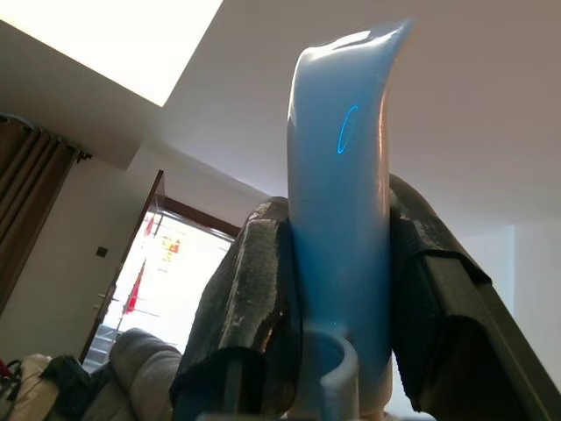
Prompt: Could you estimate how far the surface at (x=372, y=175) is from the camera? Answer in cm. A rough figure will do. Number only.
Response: 7

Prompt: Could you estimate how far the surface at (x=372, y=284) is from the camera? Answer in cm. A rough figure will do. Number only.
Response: 7

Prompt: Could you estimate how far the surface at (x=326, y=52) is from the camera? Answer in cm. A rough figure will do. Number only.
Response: 8

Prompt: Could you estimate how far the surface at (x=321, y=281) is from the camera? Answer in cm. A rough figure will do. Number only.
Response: 7

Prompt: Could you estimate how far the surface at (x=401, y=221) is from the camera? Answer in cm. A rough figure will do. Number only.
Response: 7

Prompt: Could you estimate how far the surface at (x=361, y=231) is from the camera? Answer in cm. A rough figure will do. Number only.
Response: 7

